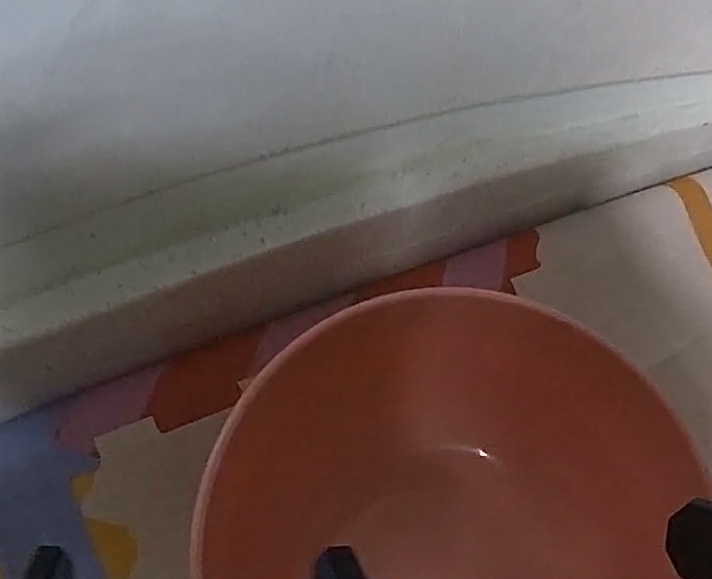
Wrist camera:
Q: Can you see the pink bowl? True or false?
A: True
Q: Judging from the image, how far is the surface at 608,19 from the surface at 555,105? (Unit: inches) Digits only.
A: 1.5
